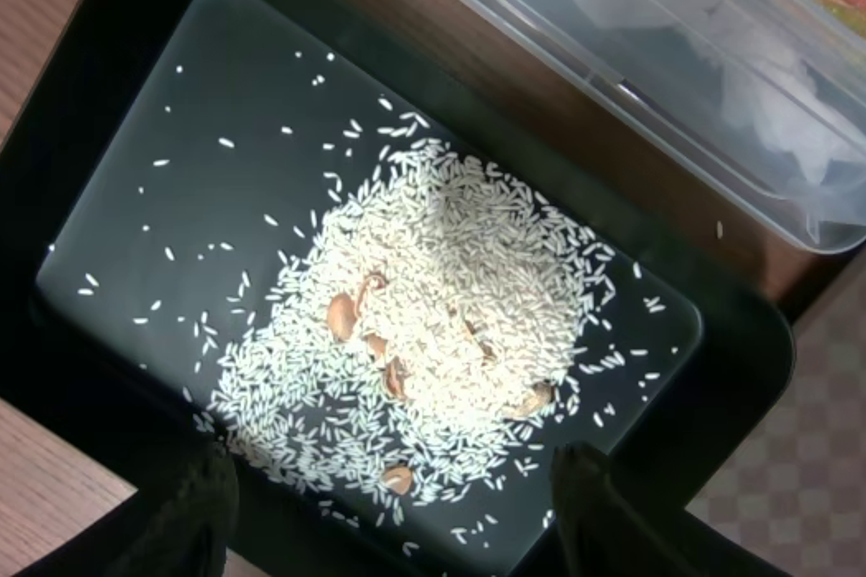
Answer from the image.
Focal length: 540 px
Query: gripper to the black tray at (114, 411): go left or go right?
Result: I'd say left.
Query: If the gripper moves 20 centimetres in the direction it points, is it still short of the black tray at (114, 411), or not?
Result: No.
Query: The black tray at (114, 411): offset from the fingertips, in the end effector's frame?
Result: It's 11.3 centimetres to the left, 7.3 centimetres down and 10.3 centimetres forward.
